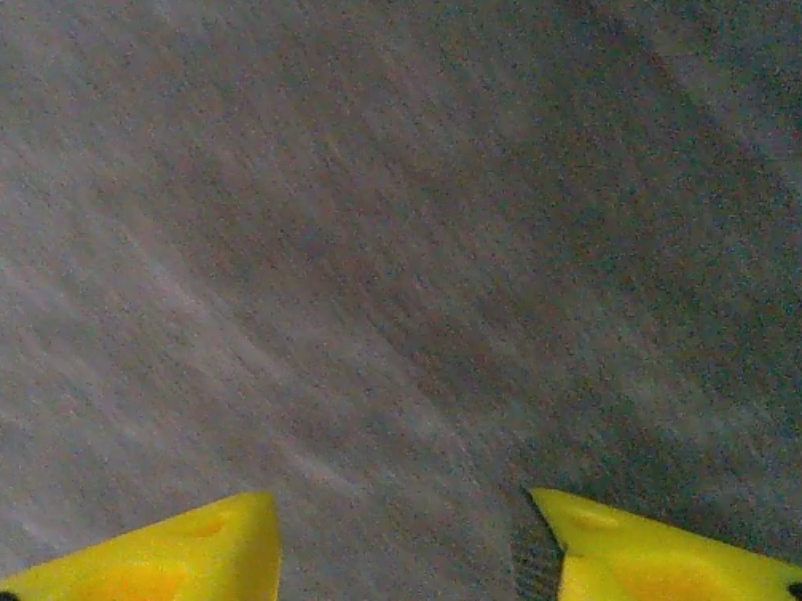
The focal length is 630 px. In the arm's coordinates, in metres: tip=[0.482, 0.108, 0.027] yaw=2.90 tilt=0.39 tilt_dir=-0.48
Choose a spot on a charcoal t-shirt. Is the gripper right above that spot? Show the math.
Charcoal t-shirt: at (361, 190)
Going straight down, the gripper lands at: (422, 472)
Gap right in the image: about -0.009 m
Gap up in the image: about 0.047 m
Image right, in the arm's axes = (cos(yaw), sin(yaw)) = (cos(2.90), sin(2.90)) = (-0.971, 0.239)
Image up, in the arm's axes = (-sin(yaw), cos(yaw)) = (-0.239, -0.971)
Move = gap right * image right + gap up * image up = -0.009 * (-0.971, 0.239) + 0.047 * (-0.239, -0.971) = (-0.002, -0.048) m
Goal = tip + move = (0.482, 0.108) + (-0.002, -0.048) = (0.480, 0.060) m
Distance to move = sqrt((-0.002)^2 + (-0.048)^2) = 0.048 m
Lined up (within 0.02 m)? 0.048 >= 0.02, so no
